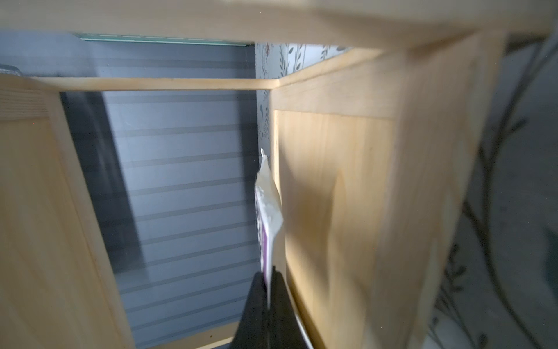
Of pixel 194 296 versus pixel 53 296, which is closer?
pixel 53 296

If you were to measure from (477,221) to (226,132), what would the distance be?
411mm

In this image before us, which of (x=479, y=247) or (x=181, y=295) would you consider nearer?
(x=479, y=247)

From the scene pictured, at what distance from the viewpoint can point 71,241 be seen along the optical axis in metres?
0.164

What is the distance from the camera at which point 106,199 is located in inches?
15.95

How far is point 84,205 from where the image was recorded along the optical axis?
0.183m

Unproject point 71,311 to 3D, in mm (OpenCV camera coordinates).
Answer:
(-164, 108, 161)

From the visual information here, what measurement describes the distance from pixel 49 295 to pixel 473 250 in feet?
0.819

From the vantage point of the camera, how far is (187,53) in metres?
0.368

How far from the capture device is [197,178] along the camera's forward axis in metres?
0.442

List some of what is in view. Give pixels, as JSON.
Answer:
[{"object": "shelf", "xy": [332, 196]}]

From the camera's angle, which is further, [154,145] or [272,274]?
[154,145]

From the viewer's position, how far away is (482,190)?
0.204 feet

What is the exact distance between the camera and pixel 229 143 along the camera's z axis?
1.438ft

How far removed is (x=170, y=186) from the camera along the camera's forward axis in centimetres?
43.2

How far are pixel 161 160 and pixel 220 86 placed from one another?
29.5cm

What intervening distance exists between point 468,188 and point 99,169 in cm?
51.6

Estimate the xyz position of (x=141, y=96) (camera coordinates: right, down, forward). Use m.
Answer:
(-0.242, -0.132, 0.369)
